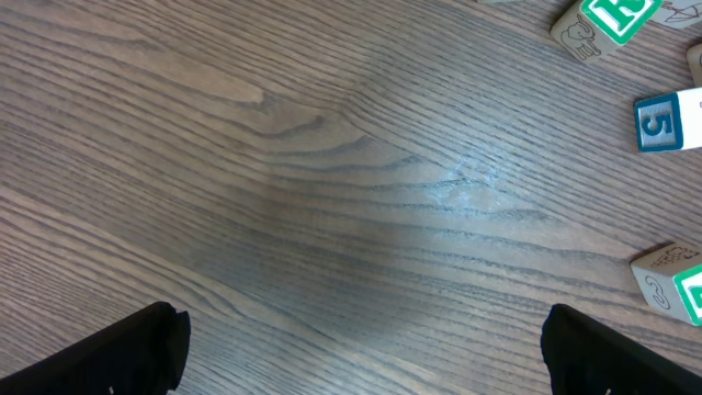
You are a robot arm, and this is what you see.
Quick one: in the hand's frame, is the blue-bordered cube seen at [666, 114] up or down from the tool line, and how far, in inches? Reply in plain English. The gripper's vertical error to the blue-bordered cube seen at [666, 114], expressed in its own frame, is 1.2 inches up.
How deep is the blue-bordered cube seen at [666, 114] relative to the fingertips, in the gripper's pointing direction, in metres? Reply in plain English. The axial distance from the jaws to the blue-bordered cube seen at [666, 114] is 0.116 metres.
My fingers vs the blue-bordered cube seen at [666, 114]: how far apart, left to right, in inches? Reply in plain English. The left-right offset of the blue-bordered cube seen at [666, 114] with respect to the end effector is 6.5 inches right.
